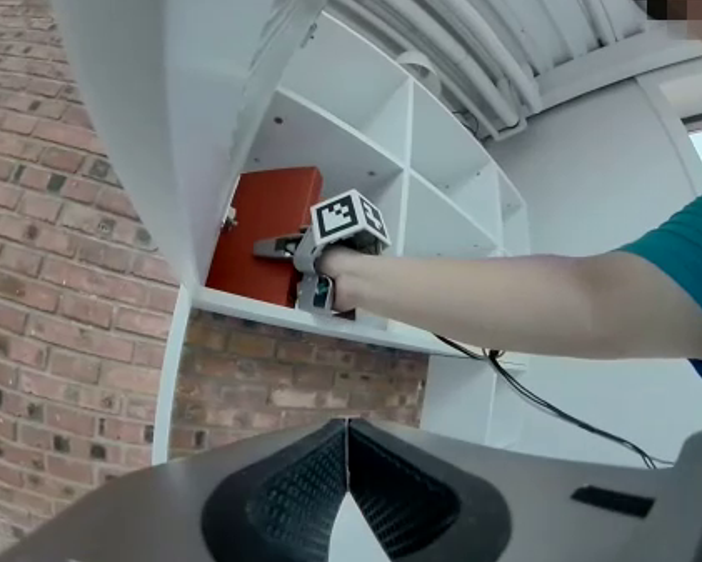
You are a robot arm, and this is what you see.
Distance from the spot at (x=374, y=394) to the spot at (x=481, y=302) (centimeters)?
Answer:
Straight line: 61.1 cm.
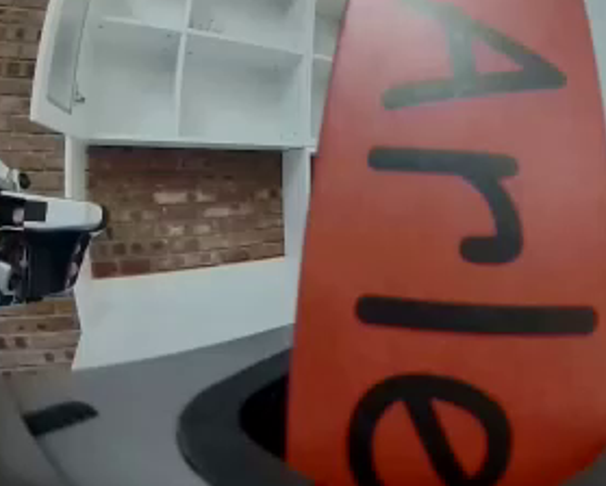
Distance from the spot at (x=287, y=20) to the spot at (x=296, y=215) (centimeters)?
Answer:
Straight line: 77.0 cm.
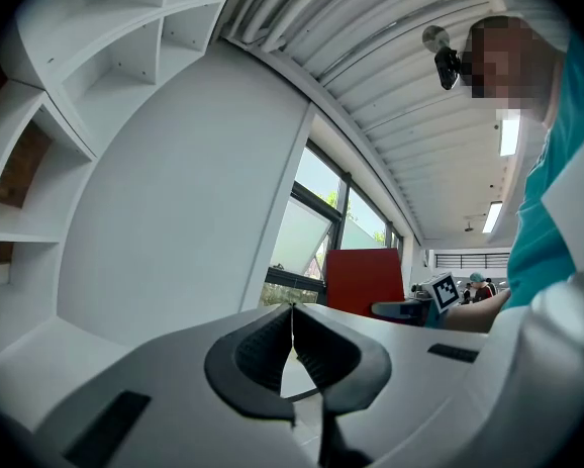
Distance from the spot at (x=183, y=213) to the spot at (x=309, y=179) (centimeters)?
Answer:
Straight line: 134.4 cm.
